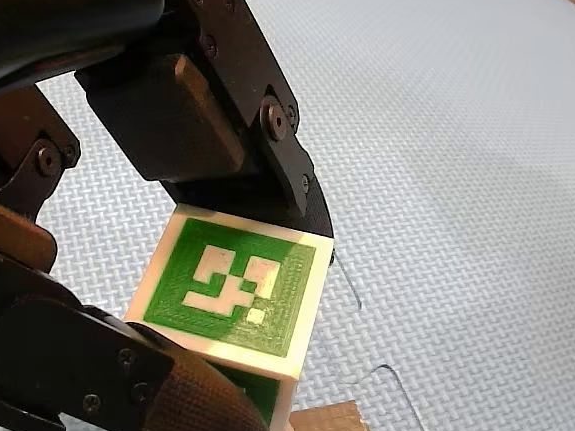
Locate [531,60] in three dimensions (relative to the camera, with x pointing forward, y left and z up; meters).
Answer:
(0.441, -0.179, 0.113)

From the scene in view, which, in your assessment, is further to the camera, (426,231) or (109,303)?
(426,231)

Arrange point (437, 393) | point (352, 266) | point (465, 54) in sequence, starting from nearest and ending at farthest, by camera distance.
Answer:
point (437, 393) < point (352, 266) < point (465, 54)

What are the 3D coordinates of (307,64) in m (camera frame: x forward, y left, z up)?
(0.360, -0.011, 0.082)

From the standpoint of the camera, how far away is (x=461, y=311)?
24.3cm

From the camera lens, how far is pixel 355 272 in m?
0.248

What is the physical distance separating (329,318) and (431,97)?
7.00 inches

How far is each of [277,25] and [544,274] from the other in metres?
0.219

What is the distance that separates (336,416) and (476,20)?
371 mm

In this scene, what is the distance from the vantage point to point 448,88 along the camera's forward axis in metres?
0.373

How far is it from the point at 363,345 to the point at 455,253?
0.067 metres

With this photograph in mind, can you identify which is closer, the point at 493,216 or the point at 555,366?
the point at 555,366

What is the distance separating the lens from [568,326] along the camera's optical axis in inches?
9.72

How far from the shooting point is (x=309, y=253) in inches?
5.60

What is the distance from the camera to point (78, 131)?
0.280 meters

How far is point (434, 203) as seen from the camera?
0.944 feet

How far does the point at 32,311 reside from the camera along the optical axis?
0.083m

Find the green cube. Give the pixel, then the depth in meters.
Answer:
(233,294), 0.134 meters
